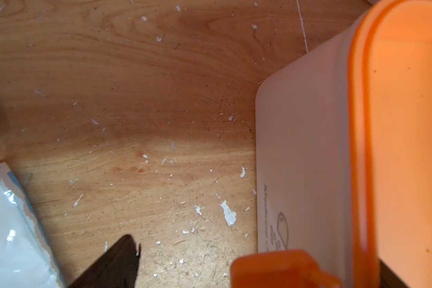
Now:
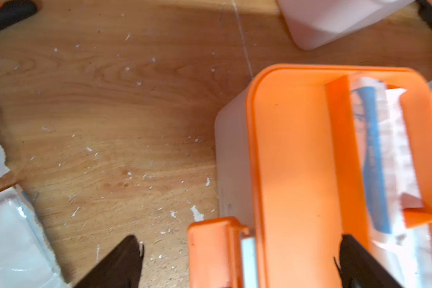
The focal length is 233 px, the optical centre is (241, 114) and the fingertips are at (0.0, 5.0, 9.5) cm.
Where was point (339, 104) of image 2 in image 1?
out of view
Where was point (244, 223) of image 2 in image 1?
[328, 271]
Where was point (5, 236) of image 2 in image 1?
out of view
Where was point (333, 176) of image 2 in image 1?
out of view
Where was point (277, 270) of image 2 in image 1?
out of view
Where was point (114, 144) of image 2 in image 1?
[126, 117]
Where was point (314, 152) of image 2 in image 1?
out of view
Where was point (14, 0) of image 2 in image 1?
out of view
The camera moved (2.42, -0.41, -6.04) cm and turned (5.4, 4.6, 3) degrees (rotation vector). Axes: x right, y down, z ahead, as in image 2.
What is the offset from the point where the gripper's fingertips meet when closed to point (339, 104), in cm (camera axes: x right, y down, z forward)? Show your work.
Match in image 1: out of view, so can't triangulate
Depth ≈ 17.3 cm
Right of the camera = (x - centre x) · depth / focal length = (339 - 241) · 17.3 / 233 = 7.3 cm
Down from the camera = (y - centre y) · depth / focal length = (104 - 114) · 17.3 / 233 = -0.7 cm
Offset = (right, down, depth) - fingertips = (7.3, -0.7, 17.3) - (0.0, 5.0, 9.5) = (7.3, -5.7, 7.8) cm
Is that point where the fingertips would close? no
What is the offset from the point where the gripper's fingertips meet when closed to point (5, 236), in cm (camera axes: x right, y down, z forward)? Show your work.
Match in image 1: out of view, so can't triangulate
Depth ≈ 18.7 cm
Right of the camera ≈ -19.0 cm
Down from the camera ≈ 9.2 cm
Offset = (right, down, depth) - fingertips = (-19.0, 9.2, 18.7) - (0.0, 5.0, 9.5) = (-19.0, 4.2, 9.2) cm
Is that point where the fingertips would close? no
